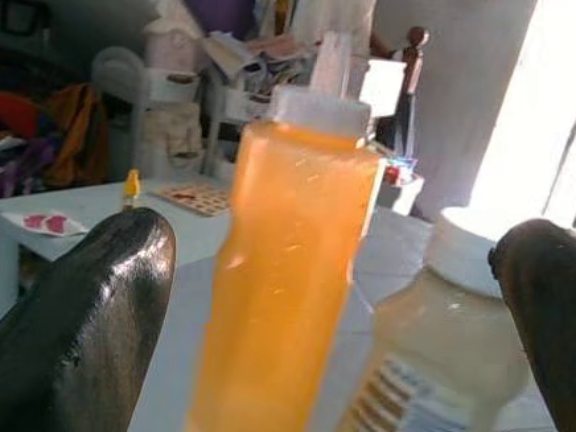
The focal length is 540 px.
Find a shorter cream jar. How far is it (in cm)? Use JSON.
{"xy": [428, 402], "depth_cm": 18.5}
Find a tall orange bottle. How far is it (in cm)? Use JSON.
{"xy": [276, 311], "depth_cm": 20.1}
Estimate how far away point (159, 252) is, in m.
0.089
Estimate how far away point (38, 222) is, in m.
1.091
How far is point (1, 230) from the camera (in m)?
1.142
